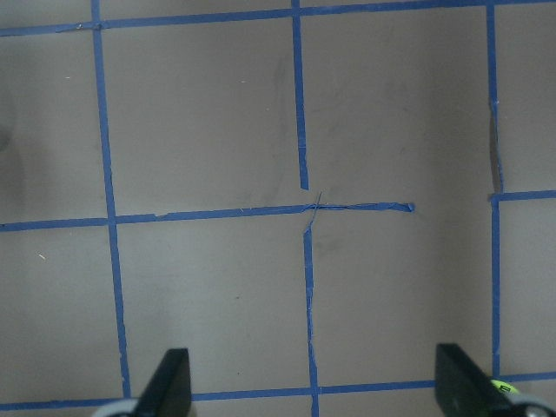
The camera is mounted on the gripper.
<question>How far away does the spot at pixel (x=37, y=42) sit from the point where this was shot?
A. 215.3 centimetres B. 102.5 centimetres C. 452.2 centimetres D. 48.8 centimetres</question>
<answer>D. 48.8 centimetres</answer>
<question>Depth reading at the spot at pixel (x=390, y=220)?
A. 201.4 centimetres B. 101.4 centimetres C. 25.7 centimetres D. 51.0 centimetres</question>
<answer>D. 51.0 centimetres</answer>
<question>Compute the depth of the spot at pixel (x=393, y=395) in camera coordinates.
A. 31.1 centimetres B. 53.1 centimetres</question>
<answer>B. 53.1 centimetres</answer>
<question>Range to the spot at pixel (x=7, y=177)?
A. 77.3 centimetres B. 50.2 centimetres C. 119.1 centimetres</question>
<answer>B. 50.2 centimetres</answer>
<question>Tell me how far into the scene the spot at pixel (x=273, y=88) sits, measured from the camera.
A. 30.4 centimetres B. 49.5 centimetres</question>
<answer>B. 49.5 centimetres</answer>
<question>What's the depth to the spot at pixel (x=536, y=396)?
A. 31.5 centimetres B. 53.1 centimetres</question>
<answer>B. 53.1 centimetres</answer>
